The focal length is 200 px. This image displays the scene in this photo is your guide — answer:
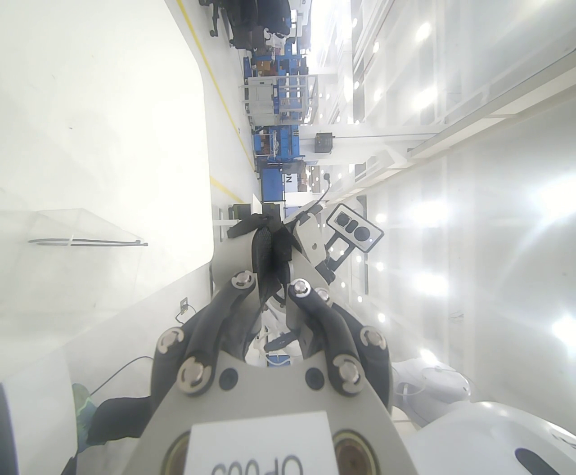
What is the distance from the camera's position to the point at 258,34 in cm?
319.0

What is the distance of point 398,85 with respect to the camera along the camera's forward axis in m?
5.013

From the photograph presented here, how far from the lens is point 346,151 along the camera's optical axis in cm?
573.5

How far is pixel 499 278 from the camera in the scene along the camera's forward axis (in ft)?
11.789

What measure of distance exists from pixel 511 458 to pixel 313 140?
6.221 m

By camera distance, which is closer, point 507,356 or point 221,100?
point 221,100

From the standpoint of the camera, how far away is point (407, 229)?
17.137 feet

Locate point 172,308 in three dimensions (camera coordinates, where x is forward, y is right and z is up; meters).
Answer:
(1.624, -0.846, -0.585)

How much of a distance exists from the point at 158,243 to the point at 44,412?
1.648ft

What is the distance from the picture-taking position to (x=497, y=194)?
3.743 meters

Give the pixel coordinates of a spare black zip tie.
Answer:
[85,242]

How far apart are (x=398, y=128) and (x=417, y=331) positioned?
504.0 centimetres

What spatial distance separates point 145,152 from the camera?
0.350m

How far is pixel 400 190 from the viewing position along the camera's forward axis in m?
5.525

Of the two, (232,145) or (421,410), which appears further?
(232,145)

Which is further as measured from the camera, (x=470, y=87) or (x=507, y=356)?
(x=470, y=87)

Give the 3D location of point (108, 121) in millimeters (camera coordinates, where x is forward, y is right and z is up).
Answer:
(276, -232, 158)

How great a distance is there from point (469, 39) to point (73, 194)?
619.5 cm

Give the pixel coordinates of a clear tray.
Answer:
[91, 226]
